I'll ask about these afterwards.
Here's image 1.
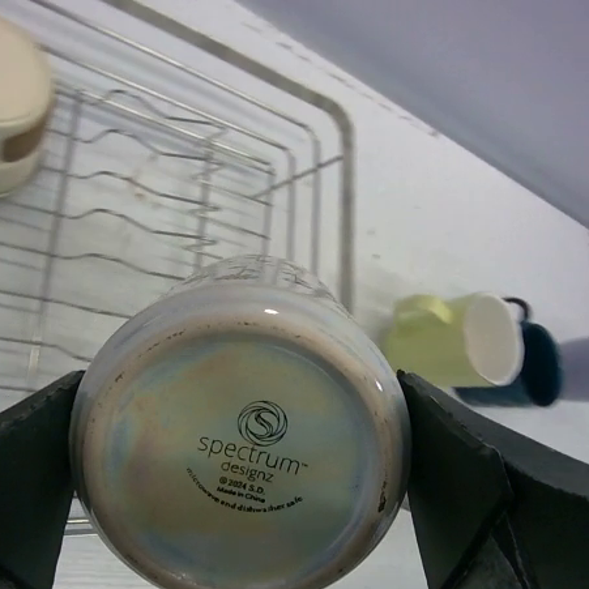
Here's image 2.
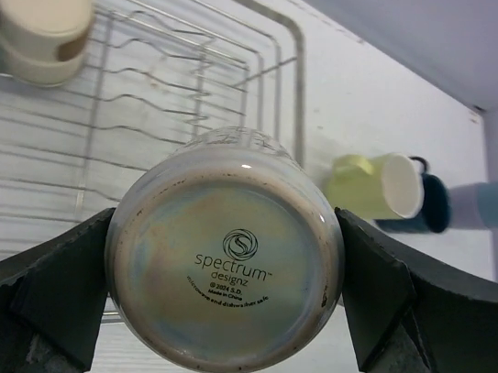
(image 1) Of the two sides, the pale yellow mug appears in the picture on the right.
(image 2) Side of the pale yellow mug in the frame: right.
